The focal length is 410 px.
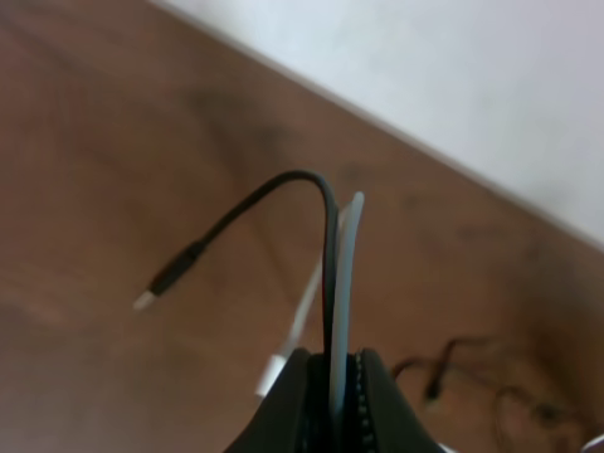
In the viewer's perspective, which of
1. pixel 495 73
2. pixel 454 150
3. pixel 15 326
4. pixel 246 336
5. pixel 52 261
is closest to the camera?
pixel 15 326

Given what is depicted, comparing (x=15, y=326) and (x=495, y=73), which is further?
(x=495, y=73)

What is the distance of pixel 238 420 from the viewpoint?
1.251 ft

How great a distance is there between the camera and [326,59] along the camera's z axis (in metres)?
0.486

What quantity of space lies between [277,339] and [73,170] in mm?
248

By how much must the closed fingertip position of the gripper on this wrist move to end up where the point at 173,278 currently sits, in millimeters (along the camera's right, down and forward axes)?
(-127, 15, 300)

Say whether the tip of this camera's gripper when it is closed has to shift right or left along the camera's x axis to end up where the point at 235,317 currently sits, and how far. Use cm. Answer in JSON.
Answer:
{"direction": "left", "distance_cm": 7.1}

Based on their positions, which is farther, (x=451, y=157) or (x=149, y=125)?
(x=451, y=157)

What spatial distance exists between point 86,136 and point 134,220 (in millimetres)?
92

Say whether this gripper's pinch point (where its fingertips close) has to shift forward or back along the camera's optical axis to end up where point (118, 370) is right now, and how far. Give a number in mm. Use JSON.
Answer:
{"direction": "forward", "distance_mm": 262}

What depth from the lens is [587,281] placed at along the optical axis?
0.659 meters

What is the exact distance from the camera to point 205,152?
0.446 m

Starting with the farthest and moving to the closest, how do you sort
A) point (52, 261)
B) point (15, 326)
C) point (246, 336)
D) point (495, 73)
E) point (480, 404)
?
point (480, 404), point (495, 73), point (246, 336), point (52, 261), point (15, 326)

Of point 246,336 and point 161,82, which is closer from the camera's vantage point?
point 246,336

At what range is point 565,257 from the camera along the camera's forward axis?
65.4 centimetres

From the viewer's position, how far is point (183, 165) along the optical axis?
16.98 inches

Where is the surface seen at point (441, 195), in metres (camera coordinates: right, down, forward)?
(0.200, -0.044, 0.572)

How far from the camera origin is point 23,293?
1.137ft

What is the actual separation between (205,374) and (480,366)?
0.349m

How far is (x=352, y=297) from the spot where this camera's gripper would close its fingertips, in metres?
0.379

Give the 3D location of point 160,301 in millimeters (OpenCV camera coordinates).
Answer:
(-128, 69, 386)

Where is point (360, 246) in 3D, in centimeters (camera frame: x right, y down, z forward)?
(7.2, 2.4, 49.1)

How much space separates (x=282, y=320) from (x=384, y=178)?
0.773 feet

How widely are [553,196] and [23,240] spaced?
682 millimetres

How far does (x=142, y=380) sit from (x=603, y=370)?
67.7 centimetres

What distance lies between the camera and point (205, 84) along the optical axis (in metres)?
0.470

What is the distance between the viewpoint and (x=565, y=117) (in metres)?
0.472
